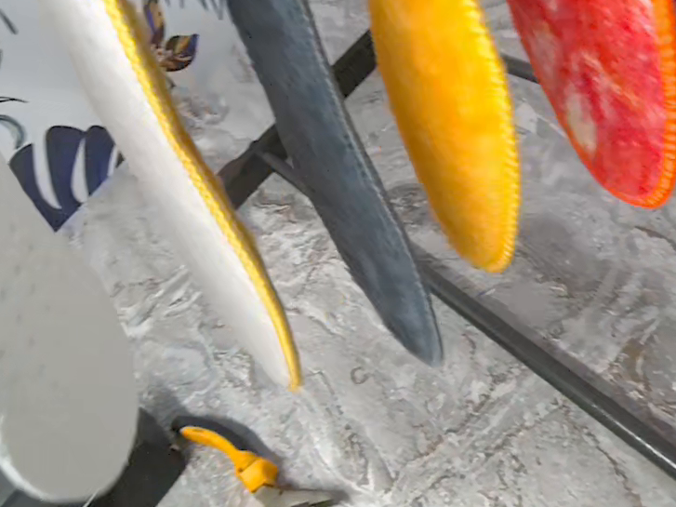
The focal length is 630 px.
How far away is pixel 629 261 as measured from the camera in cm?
37.6

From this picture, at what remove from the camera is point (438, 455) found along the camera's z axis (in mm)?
374

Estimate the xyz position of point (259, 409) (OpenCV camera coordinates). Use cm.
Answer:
(-5.2, 10.2, 46.4)

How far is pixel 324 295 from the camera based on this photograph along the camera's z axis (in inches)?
19.46

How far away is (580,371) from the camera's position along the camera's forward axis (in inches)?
13.96

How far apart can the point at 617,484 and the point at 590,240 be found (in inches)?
5.88

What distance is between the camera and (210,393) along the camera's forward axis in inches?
19.63

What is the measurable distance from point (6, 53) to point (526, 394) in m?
0.65

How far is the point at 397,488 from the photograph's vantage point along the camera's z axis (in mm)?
376

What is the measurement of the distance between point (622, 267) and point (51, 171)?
669mm

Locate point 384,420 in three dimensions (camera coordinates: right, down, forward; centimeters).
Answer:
(3.2, 9.9, 40.6)

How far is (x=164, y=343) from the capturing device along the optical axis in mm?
557

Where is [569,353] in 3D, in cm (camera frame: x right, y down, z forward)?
(14.1, 5.6, 36.4)

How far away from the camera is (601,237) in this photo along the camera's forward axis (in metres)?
0.40

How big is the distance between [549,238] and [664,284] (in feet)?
0.28

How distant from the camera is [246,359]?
49.7 cm
